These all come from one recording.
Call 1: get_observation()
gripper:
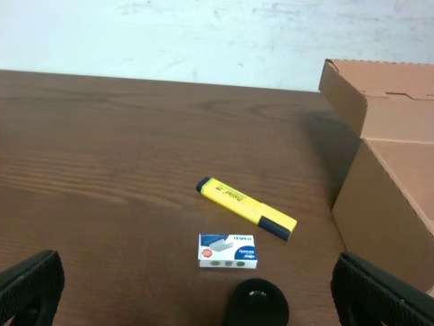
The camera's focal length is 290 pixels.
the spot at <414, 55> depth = 56.5 centimeters
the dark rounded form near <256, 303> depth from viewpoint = 23.1 centimeters
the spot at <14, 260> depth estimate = 25.7 centimeters
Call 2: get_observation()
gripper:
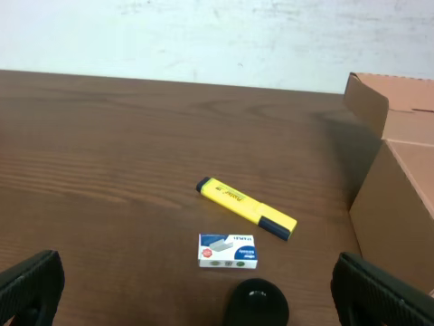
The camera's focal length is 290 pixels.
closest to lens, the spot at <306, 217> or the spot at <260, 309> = The spot at <260, 309>
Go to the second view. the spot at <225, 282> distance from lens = 26.2 centimeters
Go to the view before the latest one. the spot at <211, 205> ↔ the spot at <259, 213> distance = 5.5 centimeters
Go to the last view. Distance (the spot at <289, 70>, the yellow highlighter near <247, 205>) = 37.0 centimeters
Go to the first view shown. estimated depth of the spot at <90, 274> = 25.4 centimeters
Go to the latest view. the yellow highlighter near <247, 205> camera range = 31.9 centimeters
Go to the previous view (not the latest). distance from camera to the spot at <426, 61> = 57.0 centimeters
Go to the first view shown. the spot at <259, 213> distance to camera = 31.2 centimeters
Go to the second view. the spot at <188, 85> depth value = 59.7 centimeters
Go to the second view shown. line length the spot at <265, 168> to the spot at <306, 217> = 9.0 centimeters
